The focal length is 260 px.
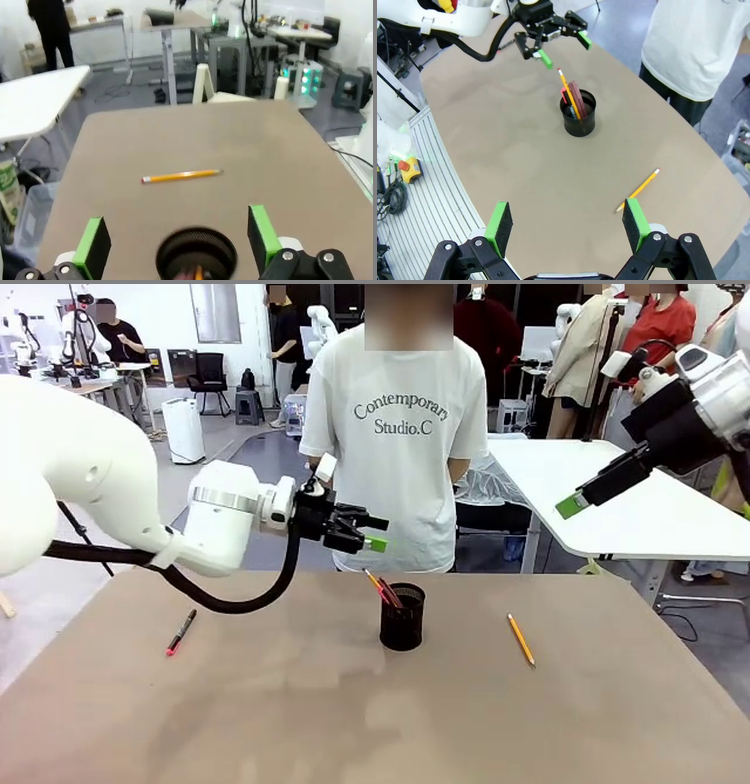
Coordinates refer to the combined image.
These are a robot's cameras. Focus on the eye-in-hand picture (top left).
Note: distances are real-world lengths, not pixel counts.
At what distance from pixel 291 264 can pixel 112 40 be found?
3909 mm

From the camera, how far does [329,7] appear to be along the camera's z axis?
112.64 inches

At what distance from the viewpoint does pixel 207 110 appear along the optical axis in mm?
699

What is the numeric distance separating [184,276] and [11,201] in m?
1.61

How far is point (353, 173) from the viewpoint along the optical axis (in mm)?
653

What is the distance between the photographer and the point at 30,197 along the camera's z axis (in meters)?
1.46

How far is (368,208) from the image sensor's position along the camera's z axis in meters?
0.39

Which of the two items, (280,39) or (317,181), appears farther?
(280,39)

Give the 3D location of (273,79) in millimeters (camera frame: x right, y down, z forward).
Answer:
(894, -621, 2520)

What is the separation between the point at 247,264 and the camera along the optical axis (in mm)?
332

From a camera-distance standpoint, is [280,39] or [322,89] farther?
[322,89]

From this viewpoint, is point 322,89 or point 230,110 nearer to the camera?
point 230,110

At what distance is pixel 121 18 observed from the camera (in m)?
2.69

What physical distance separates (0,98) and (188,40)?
3.16 m

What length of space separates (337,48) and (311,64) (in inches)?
45.18

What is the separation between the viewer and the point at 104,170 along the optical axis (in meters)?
0.51

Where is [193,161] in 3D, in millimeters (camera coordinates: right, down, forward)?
(14, 44, 526)

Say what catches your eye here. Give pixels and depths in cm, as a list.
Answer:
- pen holder (195, 259): 28.6 cm
- yellow pencil (181, 176): 48.2 cm
